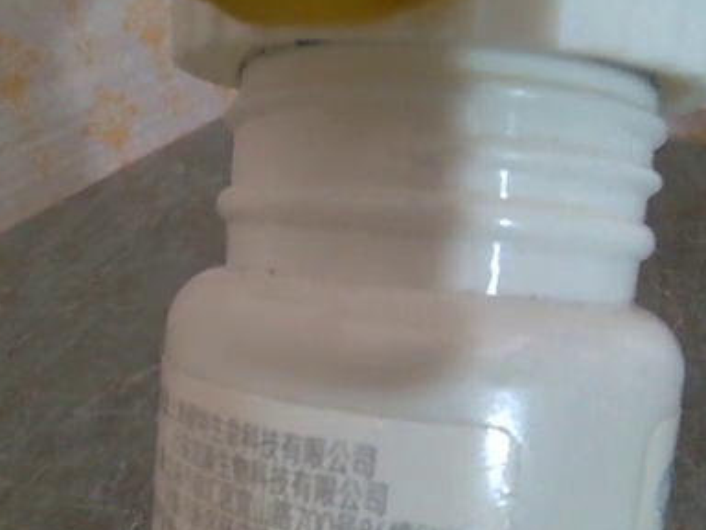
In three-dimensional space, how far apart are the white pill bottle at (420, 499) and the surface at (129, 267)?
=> approximately 0.428 m
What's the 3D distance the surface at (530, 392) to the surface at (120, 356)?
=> approximately 0.346 m
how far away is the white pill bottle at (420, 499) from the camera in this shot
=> approximately 0.049 m
